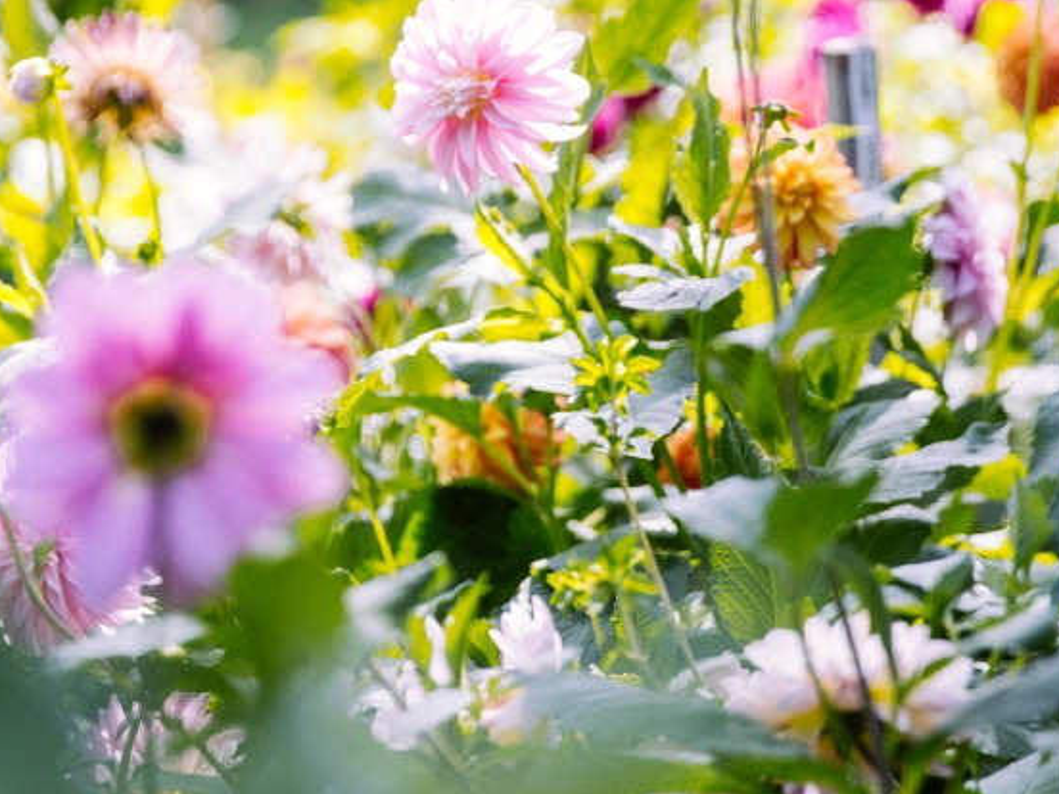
- Find the true width of the pink dahlia flower at x=164, y=426. Tell me briefly.
- 111 millimetres
- Tell me how far into the scene the pink dahlia flower at x=164, y=426 sits, measured from the camera. Tell me briefly.
- Looks like 836 millimetres.
